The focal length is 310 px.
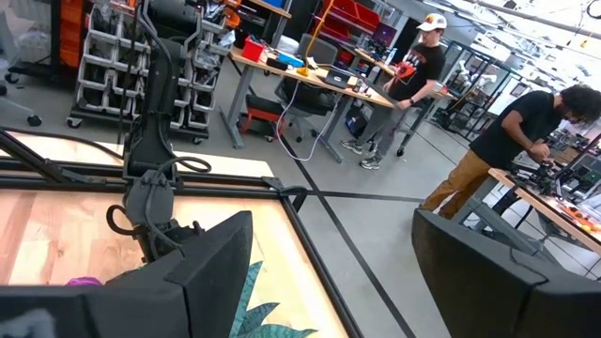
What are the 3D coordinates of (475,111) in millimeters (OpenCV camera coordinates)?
(2928, -995, 5105)

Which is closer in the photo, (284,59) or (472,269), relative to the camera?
(472,269)

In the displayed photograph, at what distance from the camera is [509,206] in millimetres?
2821

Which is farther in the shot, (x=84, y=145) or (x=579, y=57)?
(x=579, y=57)

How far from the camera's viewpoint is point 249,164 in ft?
3.15

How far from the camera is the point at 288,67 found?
2.65 m

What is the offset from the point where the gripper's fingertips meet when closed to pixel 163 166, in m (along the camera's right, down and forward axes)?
(-0.217, -0.023, 0.338)

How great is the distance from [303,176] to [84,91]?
5.940ft

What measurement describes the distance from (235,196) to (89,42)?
1935 millimetres

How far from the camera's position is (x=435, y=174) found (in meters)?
4.30

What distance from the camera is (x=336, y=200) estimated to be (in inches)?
106.40

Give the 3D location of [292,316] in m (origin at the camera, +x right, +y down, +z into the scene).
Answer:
(-0.021, 0.286, 0.586)

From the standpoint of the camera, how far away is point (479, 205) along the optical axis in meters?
2.54

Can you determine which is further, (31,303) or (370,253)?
(370,253)

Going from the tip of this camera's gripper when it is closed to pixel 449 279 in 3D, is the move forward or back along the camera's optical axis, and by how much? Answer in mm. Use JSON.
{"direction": "back", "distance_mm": 27}

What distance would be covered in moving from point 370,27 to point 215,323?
19.391 feet

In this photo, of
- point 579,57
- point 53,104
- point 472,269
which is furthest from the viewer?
point 579,57

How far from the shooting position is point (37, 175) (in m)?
0.60

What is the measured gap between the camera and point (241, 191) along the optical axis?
0.82 meters

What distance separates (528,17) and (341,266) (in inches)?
195.42

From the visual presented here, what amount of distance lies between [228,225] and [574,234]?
256.5 cm

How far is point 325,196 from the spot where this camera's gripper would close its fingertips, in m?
2.58

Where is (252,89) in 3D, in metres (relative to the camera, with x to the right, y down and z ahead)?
(-0.590, -0.930, 3.510)

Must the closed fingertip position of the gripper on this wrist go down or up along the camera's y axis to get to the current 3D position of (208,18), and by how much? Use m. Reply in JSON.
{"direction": "up", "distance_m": 1.072}

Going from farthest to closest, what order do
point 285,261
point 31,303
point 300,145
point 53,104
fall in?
1. point 300,145
2. point 53,104
3. point 285,261
4. point 31,303

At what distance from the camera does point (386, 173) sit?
3651mm

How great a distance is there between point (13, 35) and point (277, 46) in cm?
201.0
